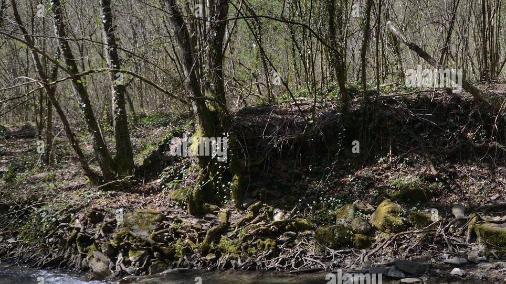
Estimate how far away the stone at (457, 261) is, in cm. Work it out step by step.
Edges: (443, 260), (467, 262)
True size ≈ 35.6 cm
Size in the image = √((467 - 443)² + (262 - 260)²) = 24 px
Focal length ≈ 530 px
Depth = focal length × true size / size in the image = 530 × 35.6 / 24 = 786.2 cm
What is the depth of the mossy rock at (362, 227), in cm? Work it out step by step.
Edges: (350, 226), (371, 226)
True size ≈ 35.4 cm
Size in the image = 371 - 350 = 21 px
Depth = focal length × true size / size in the image = 530 × 35.4 / 21 = 893.4 cm
